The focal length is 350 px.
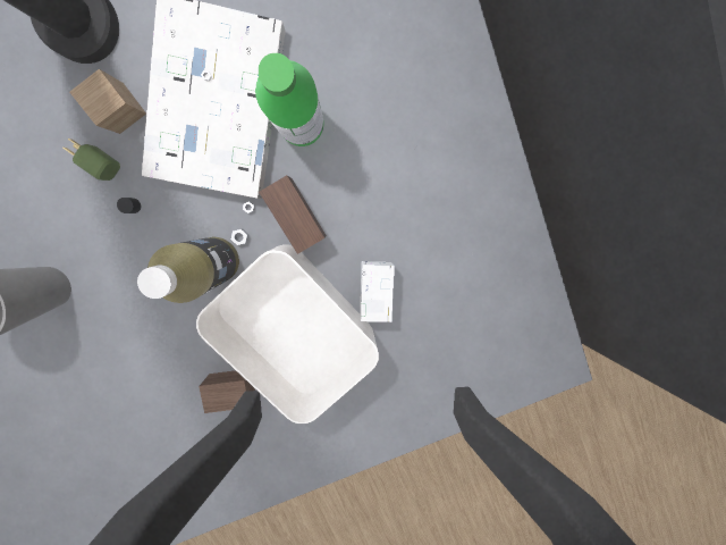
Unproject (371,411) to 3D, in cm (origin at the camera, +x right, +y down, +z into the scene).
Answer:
(1.3, 21.2, 53.1)

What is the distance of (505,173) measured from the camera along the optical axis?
0.479 m

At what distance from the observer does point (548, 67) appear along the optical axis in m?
0.459

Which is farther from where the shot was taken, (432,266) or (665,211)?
(432,266)

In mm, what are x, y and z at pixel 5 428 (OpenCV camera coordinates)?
(-520, 227, 506)

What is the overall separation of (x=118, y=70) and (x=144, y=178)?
13.1 cm

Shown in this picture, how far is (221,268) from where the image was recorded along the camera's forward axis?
1.356ft

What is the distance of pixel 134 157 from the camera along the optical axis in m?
0.452

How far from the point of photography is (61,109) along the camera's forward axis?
0.438m

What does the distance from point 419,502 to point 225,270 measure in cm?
144.2

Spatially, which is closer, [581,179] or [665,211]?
[665,211]

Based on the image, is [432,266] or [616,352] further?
[616,352]

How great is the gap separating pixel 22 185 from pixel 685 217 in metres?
0.779

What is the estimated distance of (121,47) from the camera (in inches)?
16.92

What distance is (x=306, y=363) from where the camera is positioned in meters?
0.509

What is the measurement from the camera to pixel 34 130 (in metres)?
0.441

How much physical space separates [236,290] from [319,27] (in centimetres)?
35.6
